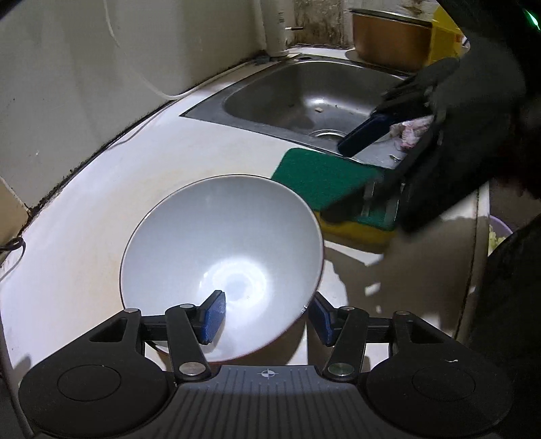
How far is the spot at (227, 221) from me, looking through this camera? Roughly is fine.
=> 17 centimeters
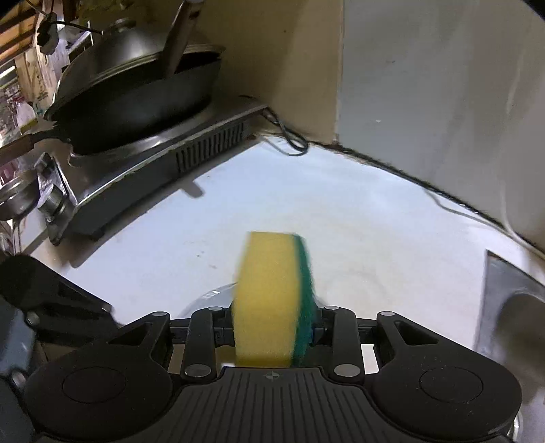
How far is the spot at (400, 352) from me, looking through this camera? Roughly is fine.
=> 6 centimeters
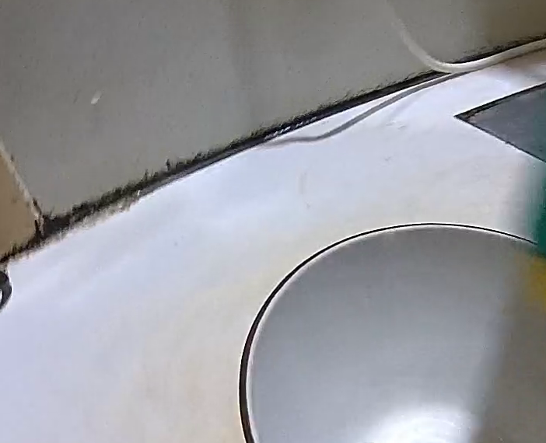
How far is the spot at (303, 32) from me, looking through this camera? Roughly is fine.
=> 41 centimeters
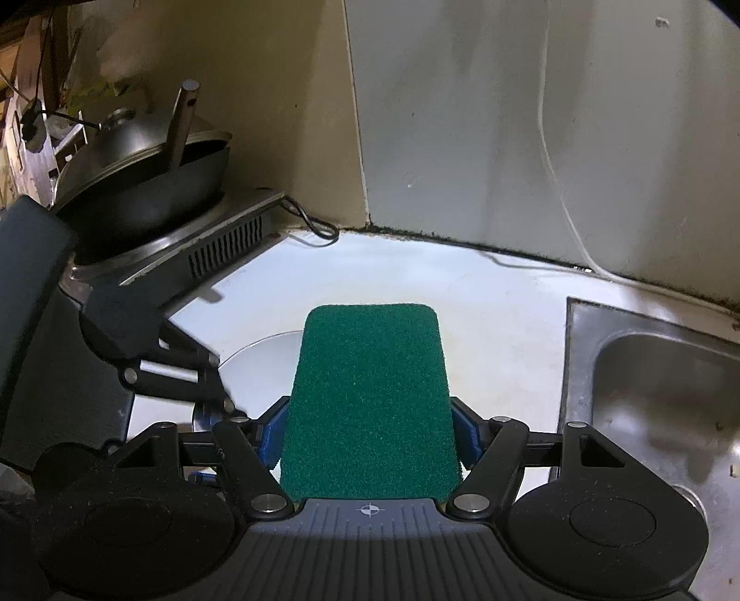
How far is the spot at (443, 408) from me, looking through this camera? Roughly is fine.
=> 13 centimeters
